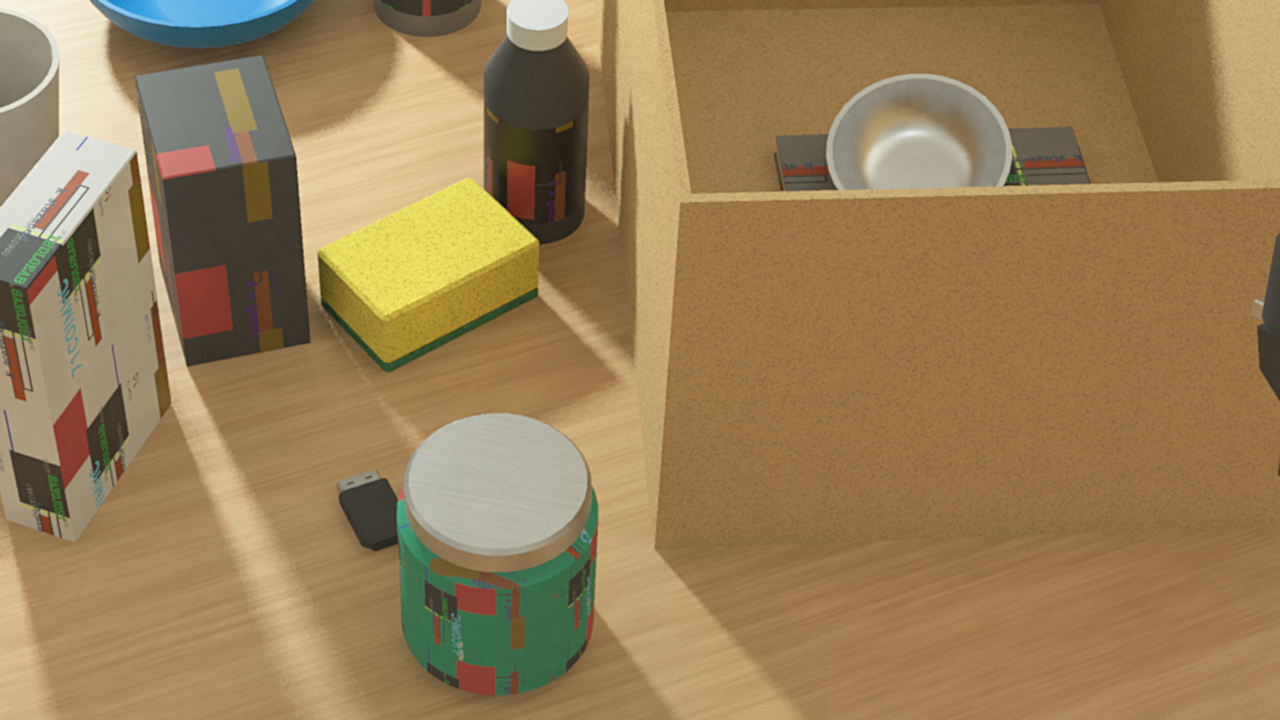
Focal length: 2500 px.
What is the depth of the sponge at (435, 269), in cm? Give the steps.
True size ≈ 10.5 cm
Edge pixels: (335, 320), (522, 226)
Size in the image = √((522 - 335)² + (320 - 226)²) = 209 px
Distance = focal length × true size / size in the image = 2500 × 10.5 / 209 = 125.6 cm
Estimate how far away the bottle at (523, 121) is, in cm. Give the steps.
True size ≈ 5.2 cm
Edge pixels: (483, 120), (587, 123)
Size in the image = √((587 - 483)² + (123 - 120)²) = 104 px
Distance = focal length × true size / size in the image = 2500 × 5.2 / 104 = 125.0 cm
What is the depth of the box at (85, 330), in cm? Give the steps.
True size ≈ 18.5 cm
Edge pixels: (85, 526), (86, 136)
Size in the image = √((86 - 85)² + (526 - 136)²) = 390 px
Distance = focal length × true size / size in the image = 2500 × 18.5 / 390 = 118.6 cm
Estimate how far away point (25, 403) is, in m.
1.089
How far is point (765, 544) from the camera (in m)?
1.169
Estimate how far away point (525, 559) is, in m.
1.036
